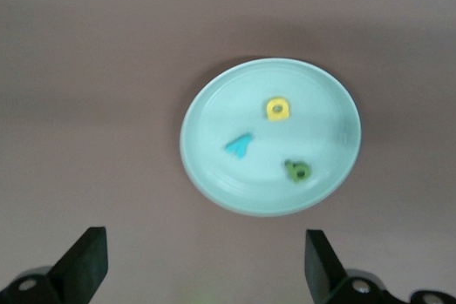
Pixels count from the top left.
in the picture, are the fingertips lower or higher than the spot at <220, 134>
lower
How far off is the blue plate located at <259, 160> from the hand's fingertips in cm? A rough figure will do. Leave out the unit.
25
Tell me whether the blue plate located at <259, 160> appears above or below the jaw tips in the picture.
above
